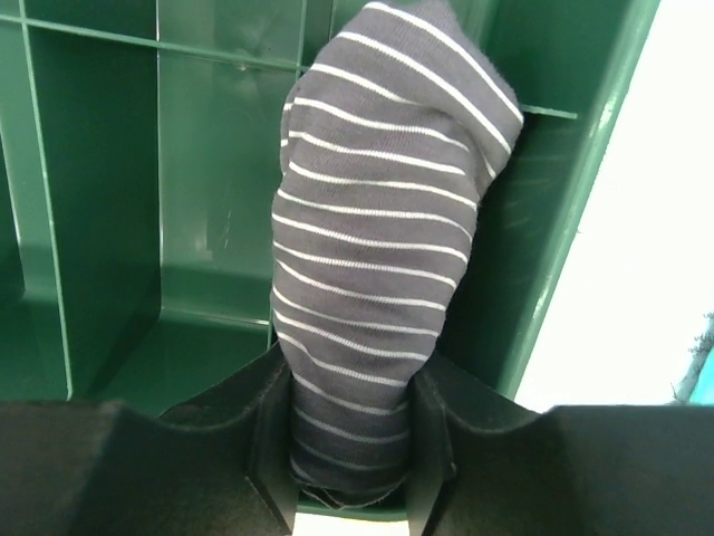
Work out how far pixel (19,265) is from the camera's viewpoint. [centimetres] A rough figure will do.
18 centimeters
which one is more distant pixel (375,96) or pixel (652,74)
pixel (652,74)
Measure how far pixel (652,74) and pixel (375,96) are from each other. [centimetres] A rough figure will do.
13 centimeters
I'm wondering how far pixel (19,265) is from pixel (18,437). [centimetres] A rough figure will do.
19 centimeters
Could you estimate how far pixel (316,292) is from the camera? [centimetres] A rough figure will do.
9 centimeters
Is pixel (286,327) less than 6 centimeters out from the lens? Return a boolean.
false
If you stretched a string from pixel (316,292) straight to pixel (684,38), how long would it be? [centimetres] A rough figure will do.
16 centimeters
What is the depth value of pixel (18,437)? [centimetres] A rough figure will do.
3 centimeters
